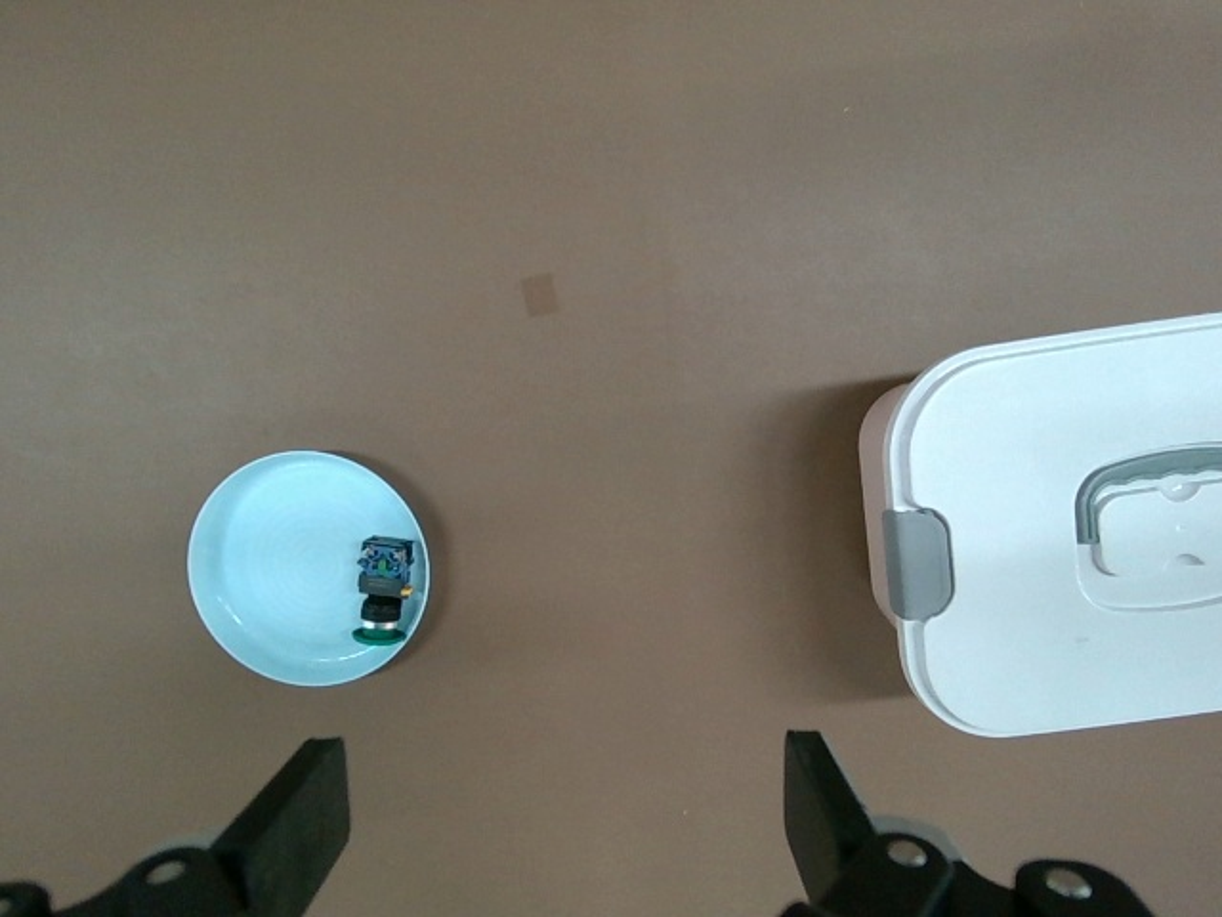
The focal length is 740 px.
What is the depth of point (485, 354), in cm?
56.2
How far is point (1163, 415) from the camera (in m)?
0.414
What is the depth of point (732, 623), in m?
0.591
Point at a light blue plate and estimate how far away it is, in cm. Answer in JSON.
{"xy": [277, 533], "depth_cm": 57.5}
